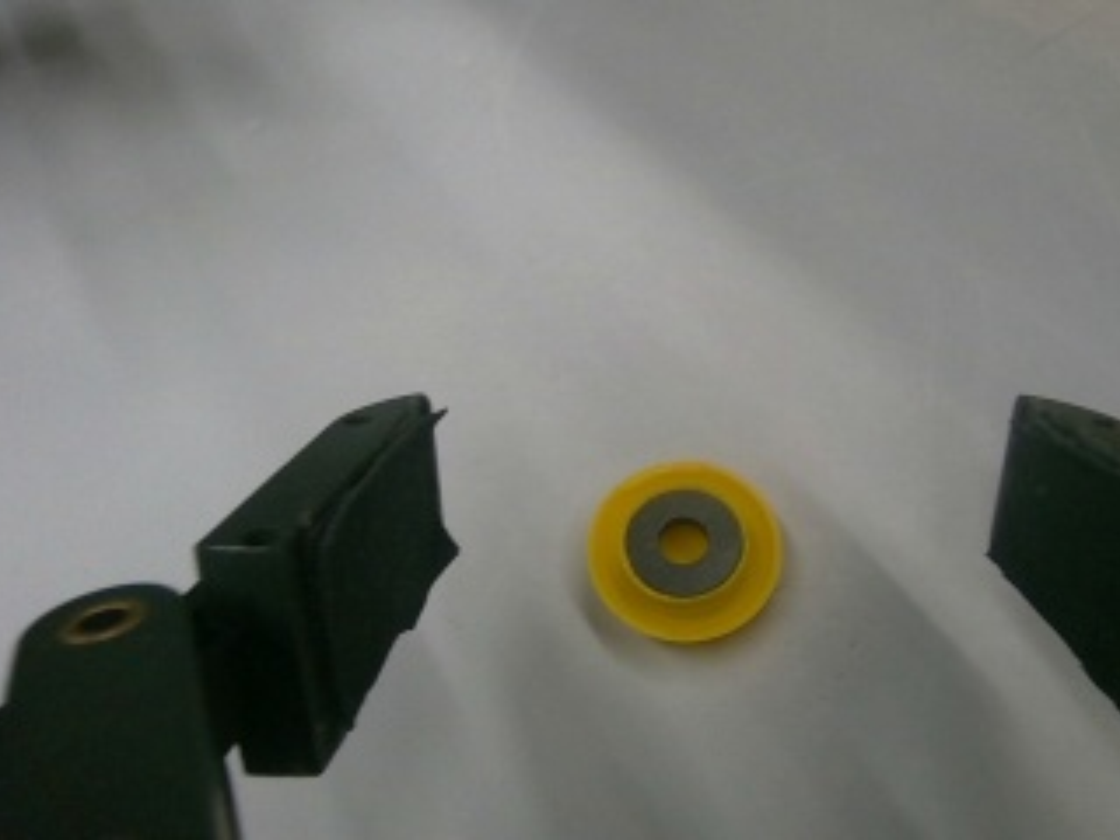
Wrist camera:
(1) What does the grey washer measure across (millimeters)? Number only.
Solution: 18
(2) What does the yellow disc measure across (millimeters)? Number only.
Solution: 29
